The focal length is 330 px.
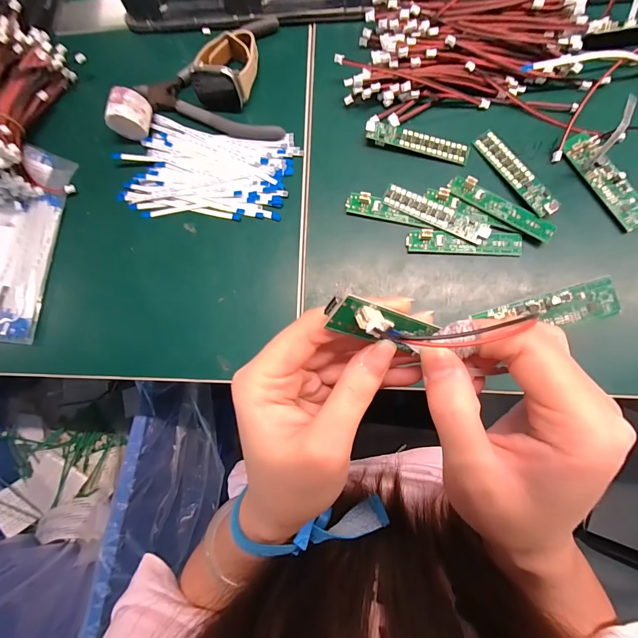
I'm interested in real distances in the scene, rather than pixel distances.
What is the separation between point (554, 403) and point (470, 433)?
0.029 m

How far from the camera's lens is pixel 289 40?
30.8cm

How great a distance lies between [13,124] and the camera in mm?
292

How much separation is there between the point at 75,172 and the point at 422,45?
0.323m

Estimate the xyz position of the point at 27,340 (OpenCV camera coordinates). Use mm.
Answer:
(-246, 18, 277)

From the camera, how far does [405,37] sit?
10.22 inches

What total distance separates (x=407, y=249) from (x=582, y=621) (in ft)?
0.880

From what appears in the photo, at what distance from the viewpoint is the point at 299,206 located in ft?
0.913

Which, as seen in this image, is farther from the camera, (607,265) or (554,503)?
(607,265)

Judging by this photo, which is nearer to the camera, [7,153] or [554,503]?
[554,503]

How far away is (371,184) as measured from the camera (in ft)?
0.892

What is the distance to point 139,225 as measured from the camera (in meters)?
0.293

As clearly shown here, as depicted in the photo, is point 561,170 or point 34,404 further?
point 34,404

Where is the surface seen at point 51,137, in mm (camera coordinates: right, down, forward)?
(-255, -173, 313)

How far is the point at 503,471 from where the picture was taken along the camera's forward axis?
11.5 cm

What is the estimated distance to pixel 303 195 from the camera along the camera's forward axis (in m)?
0.279

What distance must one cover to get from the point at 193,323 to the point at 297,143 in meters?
0.181

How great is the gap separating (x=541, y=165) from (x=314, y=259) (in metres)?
0.195

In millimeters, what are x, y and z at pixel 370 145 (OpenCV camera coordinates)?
(43, -148, 279)

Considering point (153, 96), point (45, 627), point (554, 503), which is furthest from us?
point (45, 627)

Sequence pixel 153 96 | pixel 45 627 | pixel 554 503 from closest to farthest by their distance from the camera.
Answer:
pixel 554 503 → pixel 153 96 → pixel 45 627

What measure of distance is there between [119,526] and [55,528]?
30.9cm

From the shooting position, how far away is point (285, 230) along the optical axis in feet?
0.908
